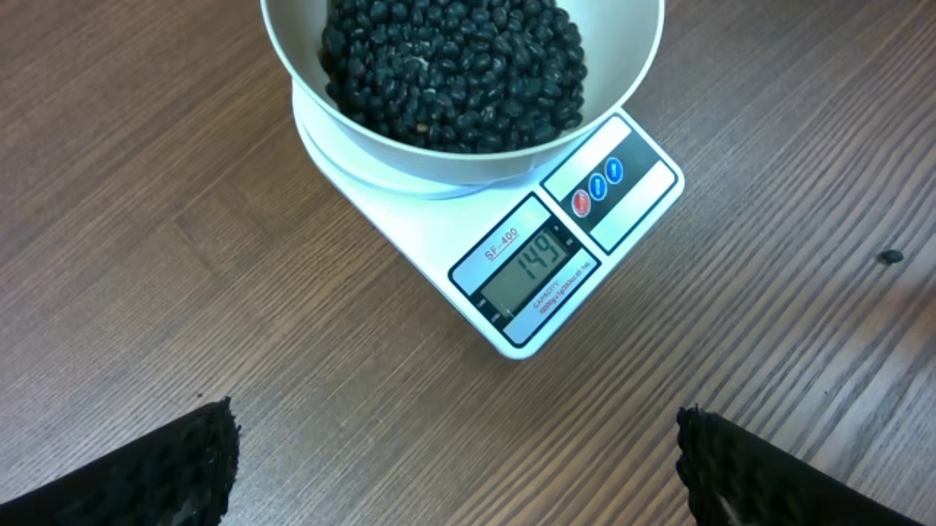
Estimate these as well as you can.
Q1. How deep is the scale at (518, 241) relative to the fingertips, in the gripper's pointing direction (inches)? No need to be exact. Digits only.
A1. 6

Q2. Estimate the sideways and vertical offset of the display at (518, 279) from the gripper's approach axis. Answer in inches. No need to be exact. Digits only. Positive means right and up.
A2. (1, -2)

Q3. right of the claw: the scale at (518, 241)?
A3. yes

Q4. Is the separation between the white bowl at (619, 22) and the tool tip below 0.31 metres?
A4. yes

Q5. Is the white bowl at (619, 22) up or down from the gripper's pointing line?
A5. up

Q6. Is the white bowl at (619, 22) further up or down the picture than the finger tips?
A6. up

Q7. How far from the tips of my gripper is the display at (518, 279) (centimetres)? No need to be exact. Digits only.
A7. 16

